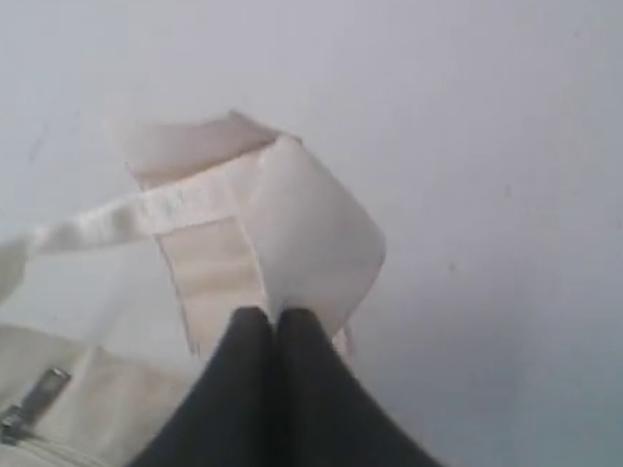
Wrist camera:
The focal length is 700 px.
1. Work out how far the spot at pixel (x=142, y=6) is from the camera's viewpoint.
Approx. 46.3 centimeters.
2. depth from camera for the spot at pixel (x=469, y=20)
Approx. 39.7 centimeters.
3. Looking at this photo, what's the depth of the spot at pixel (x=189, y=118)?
Approx. 42.0 centimeters.
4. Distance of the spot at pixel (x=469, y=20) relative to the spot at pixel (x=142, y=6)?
Approx. 21.7 centimeters.
